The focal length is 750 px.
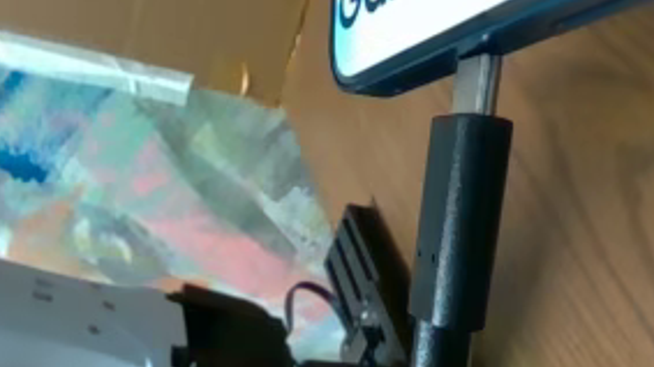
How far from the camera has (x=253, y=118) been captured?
95.1cm

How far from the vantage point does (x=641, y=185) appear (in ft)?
1.03

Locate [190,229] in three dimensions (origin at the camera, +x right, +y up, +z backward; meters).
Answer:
(-0.176, -0.062, -1.012)

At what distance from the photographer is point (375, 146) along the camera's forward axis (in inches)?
23.95

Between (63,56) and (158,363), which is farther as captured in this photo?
(63,56)

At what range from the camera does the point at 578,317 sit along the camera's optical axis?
0.34 m

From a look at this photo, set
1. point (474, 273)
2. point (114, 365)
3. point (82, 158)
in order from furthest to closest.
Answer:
1. point (82, 158)
2. point (114, 365)
3. point (474, 273)

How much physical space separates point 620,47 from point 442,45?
298 millimetres

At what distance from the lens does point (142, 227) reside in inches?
39.25

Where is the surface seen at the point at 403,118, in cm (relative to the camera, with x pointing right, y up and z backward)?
(5.9, 4.8, -56.8)

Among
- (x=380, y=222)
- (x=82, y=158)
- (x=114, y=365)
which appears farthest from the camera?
(x=82, y=158)

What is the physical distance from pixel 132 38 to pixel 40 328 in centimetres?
58.5

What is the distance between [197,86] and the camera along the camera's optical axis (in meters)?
0.90

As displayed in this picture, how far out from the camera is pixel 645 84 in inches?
12.75

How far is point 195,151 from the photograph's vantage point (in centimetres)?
95.8

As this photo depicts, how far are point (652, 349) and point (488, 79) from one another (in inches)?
9.79

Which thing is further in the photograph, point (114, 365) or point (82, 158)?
point (82, 158)

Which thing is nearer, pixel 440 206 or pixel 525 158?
pixel 440 206

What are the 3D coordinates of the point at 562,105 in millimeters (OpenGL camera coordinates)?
(122, 41, -379)

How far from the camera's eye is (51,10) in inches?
32.37

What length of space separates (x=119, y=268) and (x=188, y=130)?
22.1 cm

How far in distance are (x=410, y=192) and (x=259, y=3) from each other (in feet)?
1.36
